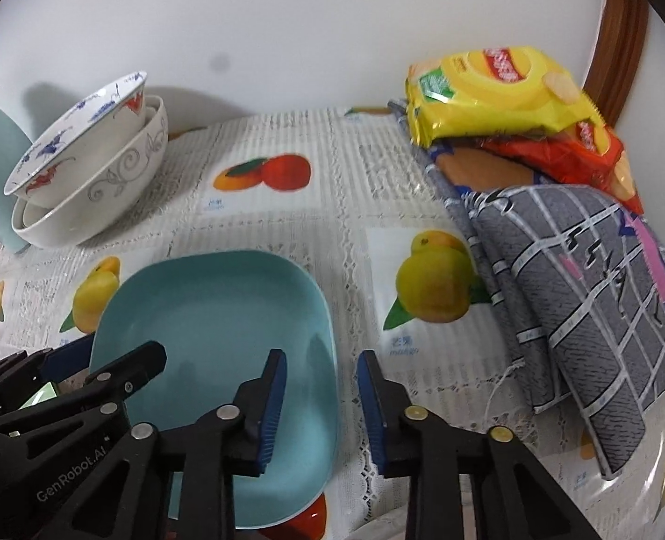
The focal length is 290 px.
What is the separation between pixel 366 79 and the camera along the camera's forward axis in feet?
0.92

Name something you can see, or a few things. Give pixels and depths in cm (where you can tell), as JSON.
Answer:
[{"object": "folded grey checked cloth", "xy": [588, 303]}, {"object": "light-blue square plate", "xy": [214, 313], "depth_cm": 15.7}]

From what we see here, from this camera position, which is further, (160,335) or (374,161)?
(374,161)

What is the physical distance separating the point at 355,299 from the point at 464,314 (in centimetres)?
6.8

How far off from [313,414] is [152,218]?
0.655ft

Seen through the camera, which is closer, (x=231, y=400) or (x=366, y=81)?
(x=231, y=400)

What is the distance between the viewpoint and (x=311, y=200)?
0.21 m

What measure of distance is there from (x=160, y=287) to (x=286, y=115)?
23.5 cm

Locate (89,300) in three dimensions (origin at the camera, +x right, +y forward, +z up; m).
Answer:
(-0.186, 0.161, -0.020)

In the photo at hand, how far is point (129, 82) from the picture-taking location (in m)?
0.20

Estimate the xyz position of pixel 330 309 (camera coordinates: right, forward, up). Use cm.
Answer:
(-0.1, 16.4, -2.3)

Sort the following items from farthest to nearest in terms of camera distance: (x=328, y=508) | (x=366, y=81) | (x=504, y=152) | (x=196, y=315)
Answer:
(x=366, y=81)
(x=504, y=152)
(x=196, y=315)
(x=328, y=508)

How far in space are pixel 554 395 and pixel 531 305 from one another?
0.176 feet

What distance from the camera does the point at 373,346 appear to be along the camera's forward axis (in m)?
0.15

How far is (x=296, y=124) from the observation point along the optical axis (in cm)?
27.5

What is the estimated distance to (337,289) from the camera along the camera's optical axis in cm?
17.1

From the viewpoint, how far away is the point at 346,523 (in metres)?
0.10

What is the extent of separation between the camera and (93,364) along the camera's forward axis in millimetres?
117
